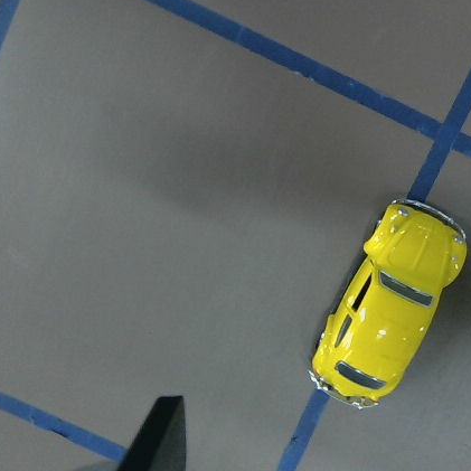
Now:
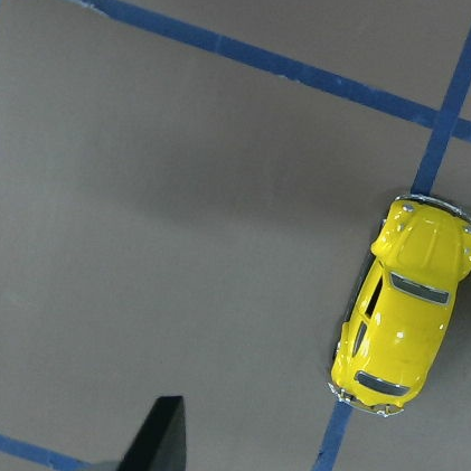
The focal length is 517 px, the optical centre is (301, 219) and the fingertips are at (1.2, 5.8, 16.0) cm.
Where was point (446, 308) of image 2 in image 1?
[429, 310]
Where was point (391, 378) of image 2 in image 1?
[369, 371]
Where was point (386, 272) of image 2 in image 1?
[376, 270]
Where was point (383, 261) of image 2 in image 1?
[374, 259]
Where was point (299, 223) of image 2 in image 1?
[297, 215]
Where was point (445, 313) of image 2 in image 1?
[427, 315]
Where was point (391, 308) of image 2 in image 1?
[377, 305]
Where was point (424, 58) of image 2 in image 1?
[434, 72]
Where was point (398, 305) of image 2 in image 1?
[384, 303]
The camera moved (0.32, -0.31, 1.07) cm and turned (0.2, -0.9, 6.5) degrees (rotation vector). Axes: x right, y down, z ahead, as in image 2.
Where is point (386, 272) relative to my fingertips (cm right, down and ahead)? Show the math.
In image 1: (376, 270)
Lens distortion: small
With the camera's turn undone = (376, 270) rotated by (-0.2, 0.9, -6.5) degrees = (390, 263)
Shift in y = 263 − 272 = -9 px, too small to triangulate
Depth by eye ≈ 23.8 cm
Right of the camera = (x − centre x) × depth / focal length = (386 − 301) × 23.8 / 517 = 3.9 cm
Down from the camera = (y − centre y) × depth / focal length = (272 − 219) × 23.8 / 517 = 2.4 cm
From the fingertips = (right, down, depth) − fingertips = (3.9, 2.4, 23.8) − (1.2, 5.8, 16.0) = (2.7, -3.4, 7.8) cm
Between the fingers? no
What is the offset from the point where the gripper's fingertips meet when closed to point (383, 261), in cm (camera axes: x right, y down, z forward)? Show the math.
In image 1: (374, 259)
Lens distortion: small
With the camera's turn undone = (374, 259) rotated by (-0.2, 0.9, -6.5) degrees = (386, 252)
Shift in y = 252 − 261 = -9 px, too small to triangulate
Depth by eye ≈ 24.3 cm
Right of the camera = (x − centre x) × depth / focal length = (383 − 301) × 24.3 / 517 = 3.9 cm
Down from the camera = (y − centre y) × depth / focal length = (261 − 219) × 24.3 / 517 = 2.0 cm
From the fingertips = (right, down, depth) − fingertips = (3.9, 2.0, 24.3) − (1.2, 5.8, 16.0) = (2.7, -3.8, 8.3) cm
Between the fingers? no
